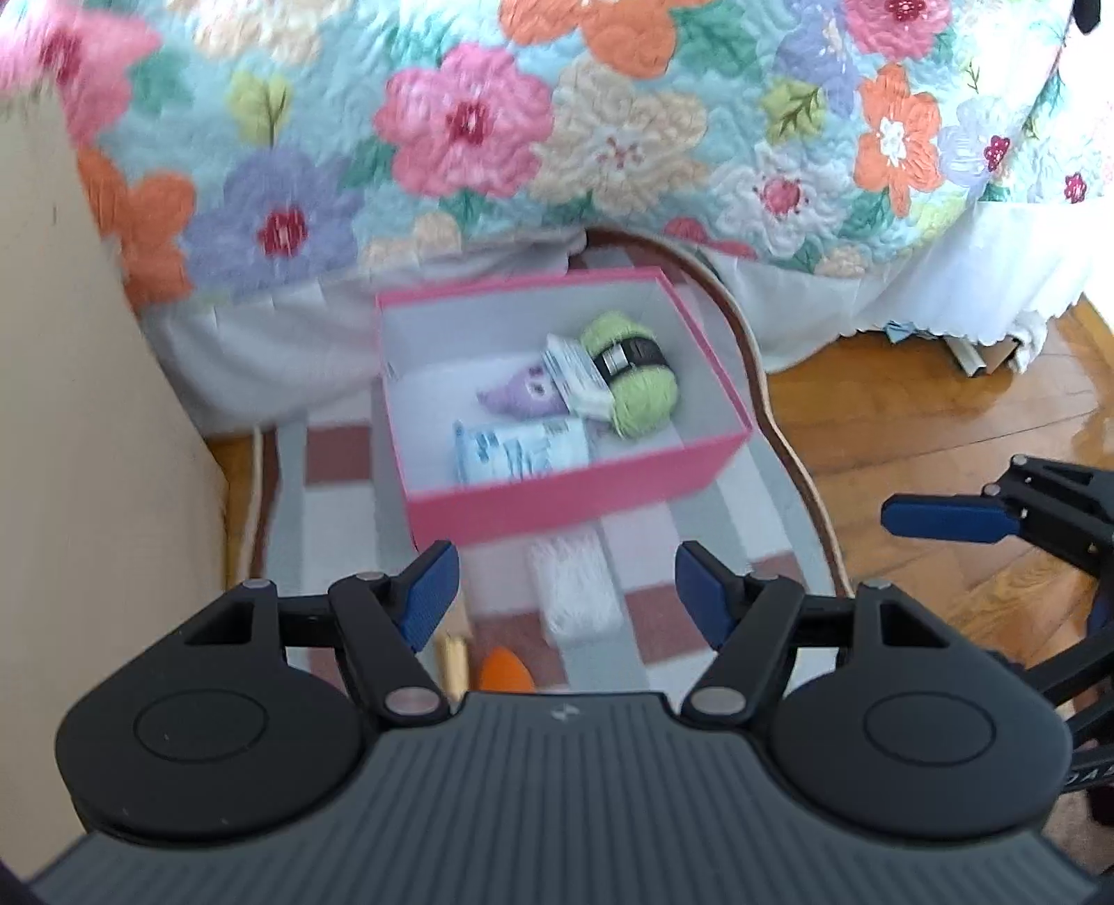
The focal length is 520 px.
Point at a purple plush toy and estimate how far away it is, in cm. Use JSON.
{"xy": [531, 394], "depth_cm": 48.7}
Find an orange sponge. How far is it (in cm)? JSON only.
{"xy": [500, 674], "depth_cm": 34.1}
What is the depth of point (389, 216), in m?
0.436
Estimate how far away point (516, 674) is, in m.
0.344
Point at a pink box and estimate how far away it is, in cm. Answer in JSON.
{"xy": [450, 344], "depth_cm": 50.6}
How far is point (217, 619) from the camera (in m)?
0.072
